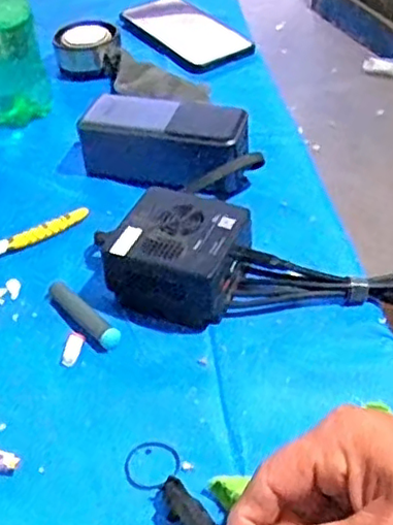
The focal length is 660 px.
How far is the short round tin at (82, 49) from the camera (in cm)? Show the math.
Edge pixels: (52, 42), (119, 42)
True size ≈ 6.9 cm
Apparent size = 119 - 52 = 67 px
Distance from the camera = focal length × true size / apparent size = 660 × 6.9 / 67 = 68.0 cm
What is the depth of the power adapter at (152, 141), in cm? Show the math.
Edge pixels: (77, 132), (248, 149)
True size ≈ 14.2 cm
Apparent size = √((248 - 77)² + (149 - 132)²) = 172 px
Distance from the camera = focal length × true size / apparent size = 660 × 14.2 / 172 = 54.5 cm
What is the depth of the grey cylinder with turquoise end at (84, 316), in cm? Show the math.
Edge pixels: (48, 289), (116, 346)
True size ≈ 5.8 cm
Apparent size = √((116 - 48)² + (346 - 289)²) = 89 px
Distance from the camera = focal length × true size / apparent size = 660 × 5.8 / 89 = 43.0 cm
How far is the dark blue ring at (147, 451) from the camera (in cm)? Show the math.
Edge pixels: (123, 467), (181, 467)
True size ≈ 3.2 cm
Apparent size = 181 - 123 = 58 px
Distance from the camera = focal length × true size / apparent size = 660 × 3.2 / 58 = 36.4 cm
